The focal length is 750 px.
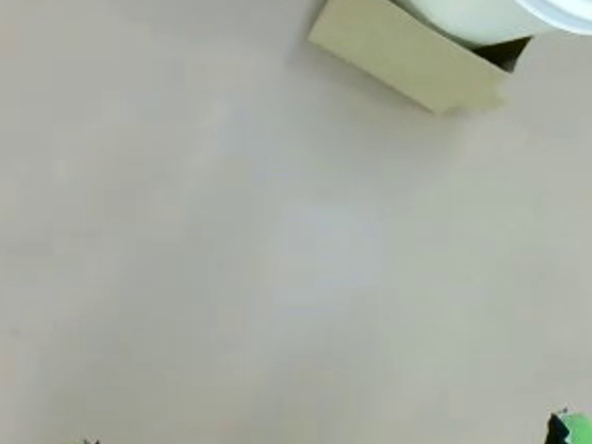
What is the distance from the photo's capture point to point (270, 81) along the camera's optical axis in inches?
15.13

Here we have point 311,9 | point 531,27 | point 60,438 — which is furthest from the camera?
point 311,9

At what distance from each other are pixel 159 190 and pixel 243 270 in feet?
0.193

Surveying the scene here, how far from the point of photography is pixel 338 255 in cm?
38.6

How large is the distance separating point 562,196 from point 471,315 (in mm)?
89

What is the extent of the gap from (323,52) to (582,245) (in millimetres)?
185

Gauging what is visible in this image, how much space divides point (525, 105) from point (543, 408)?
0.174m

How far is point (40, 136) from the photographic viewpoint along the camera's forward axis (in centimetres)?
36.1

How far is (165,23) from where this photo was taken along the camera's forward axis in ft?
1.234

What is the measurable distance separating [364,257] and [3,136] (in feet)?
0.647

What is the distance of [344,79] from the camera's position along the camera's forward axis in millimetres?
392

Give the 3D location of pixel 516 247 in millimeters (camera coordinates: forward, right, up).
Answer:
(405, 124, -14)

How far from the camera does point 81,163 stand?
1.196 feet

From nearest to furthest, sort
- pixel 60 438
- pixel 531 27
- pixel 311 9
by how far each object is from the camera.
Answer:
pixel 531 27, pixel 60 438, pixel 311 9

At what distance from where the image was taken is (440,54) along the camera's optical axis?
32.4cm

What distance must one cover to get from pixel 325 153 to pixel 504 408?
0.569 ft

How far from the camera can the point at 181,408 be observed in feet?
1.204

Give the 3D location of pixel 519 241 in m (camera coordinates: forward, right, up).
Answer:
(0.406, 0.125, -0.010)

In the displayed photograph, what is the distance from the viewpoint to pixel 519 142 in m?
0.409

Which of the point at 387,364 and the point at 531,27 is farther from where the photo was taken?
the point at 387,364

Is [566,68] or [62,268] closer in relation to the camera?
[62,268]

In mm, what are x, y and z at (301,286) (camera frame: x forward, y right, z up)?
(381, 3, -33)
